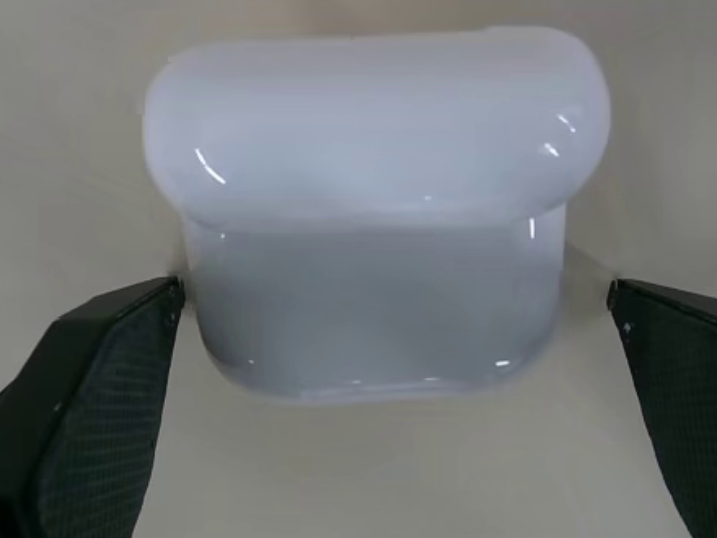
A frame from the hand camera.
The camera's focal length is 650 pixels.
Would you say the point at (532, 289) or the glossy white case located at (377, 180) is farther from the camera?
the point at (532, 289)
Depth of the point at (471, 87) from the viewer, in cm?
around 7 cm
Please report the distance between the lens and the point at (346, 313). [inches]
around 3 in
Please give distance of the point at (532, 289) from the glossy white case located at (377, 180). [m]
around 0.03 m
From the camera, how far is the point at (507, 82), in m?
around 0.07 m
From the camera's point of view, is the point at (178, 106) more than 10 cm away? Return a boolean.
false
